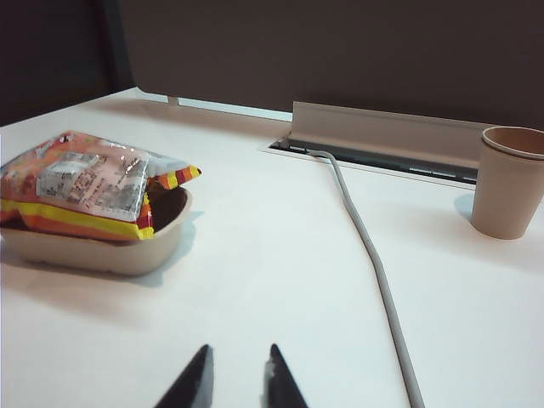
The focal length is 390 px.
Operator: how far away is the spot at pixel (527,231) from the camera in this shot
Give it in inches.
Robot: 16.2 in
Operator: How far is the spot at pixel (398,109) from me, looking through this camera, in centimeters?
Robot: 63.0 cm
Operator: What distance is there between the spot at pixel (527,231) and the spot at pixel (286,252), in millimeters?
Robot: 259 mm
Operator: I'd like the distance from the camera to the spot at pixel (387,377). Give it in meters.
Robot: 0.262 m
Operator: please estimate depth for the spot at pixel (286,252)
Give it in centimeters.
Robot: 38.4 cm
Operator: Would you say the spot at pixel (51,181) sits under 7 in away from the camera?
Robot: no
